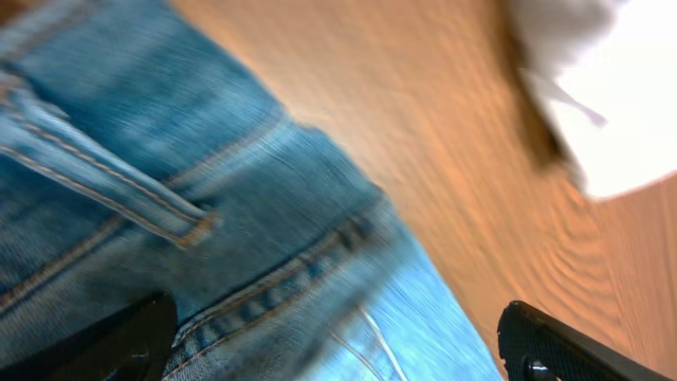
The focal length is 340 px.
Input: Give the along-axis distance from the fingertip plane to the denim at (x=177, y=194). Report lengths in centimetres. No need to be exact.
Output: Around 2 centimetres.
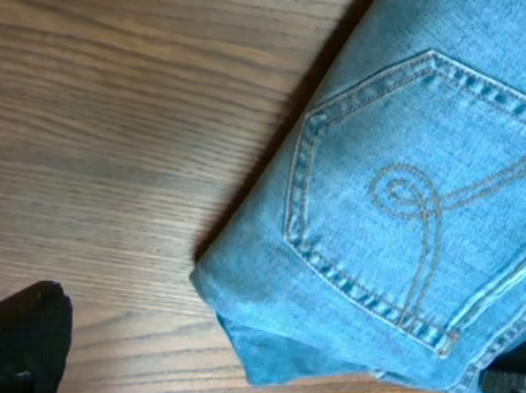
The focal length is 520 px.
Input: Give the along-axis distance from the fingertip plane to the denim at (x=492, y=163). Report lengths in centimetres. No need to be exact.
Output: Around 13 centimetres.
